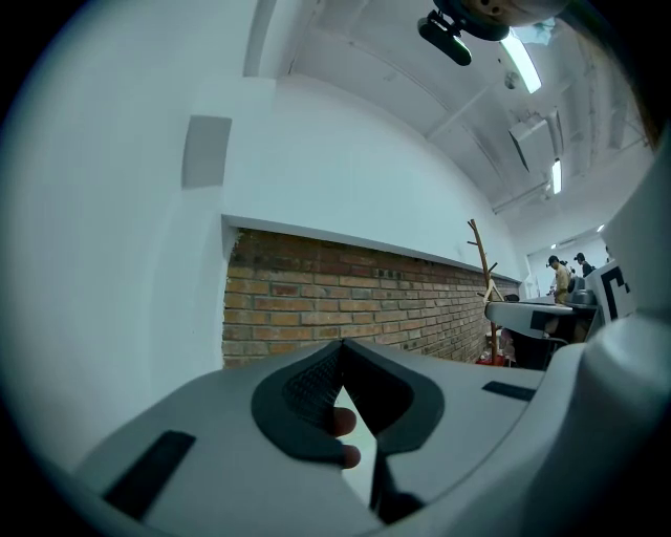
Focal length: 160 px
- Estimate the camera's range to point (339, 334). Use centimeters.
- 65.5 cm from the camera.
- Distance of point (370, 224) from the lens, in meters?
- 0.691 m.
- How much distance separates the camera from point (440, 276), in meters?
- Its depth is about 1.074 m.
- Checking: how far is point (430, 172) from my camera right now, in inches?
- Somewhere near 46.9 in.
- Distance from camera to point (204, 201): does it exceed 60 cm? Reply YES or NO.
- NO
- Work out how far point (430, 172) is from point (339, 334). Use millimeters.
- My estimate is 1509 mm.
